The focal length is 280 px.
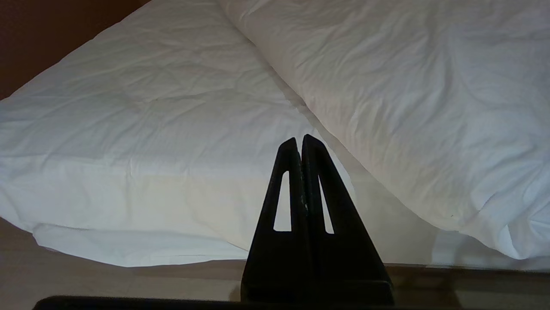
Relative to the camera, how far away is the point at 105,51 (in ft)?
2.428

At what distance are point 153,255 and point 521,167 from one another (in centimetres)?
60.5

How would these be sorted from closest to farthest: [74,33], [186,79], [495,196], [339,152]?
1. [495,196]
2. [339,152]
3. [186,79]
4. [74,33]

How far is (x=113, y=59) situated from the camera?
2.298 feet

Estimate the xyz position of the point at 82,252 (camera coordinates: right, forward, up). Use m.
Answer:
(-0.405, 0.591, -0.198)

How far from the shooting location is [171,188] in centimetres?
48.2

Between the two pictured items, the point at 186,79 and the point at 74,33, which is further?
the point at 74,33

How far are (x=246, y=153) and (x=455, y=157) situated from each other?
28.8 centimetres

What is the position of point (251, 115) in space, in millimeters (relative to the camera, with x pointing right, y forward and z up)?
(-40, 496, 77)

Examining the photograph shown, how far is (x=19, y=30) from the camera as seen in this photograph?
4.412 feet

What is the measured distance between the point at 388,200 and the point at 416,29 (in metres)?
0.265

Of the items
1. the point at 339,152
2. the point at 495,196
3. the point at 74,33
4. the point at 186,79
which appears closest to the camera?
the point at 495,196

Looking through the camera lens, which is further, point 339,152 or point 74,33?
point 74,33

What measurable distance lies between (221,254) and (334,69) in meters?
0.412

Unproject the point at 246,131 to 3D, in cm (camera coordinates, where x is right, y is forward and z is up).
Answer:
(-4.6, 47.4, 4.6)

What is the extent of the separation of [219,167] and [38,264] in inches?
34.61

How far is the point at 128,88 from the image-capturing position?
0.591 metres

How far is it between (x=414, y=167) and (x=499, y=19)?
1.156 ft

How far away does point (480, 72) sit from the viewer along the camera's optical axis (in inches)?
12.54

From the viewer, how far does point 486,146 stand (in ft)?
0.835

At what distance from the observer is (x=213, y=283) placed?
835 millimetres

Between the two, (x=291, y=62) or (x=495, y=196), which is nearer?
(x=495, y=196)

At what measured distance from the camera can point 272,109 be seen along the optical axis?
506 millimetres
